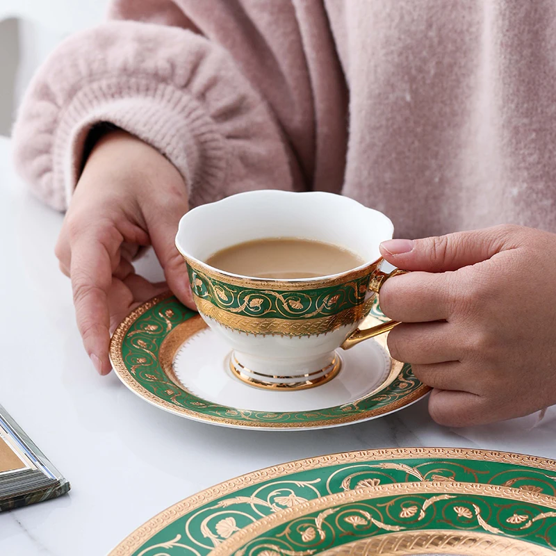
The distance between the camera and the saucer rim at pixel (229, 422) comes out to 45.7 centimetres.
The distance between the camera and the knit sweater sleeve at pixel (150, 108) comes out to 64.0 centimetres.
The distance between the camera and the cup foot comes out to 50.3 centimetres.
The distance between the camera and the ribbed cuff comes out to 63.1 centimetres.
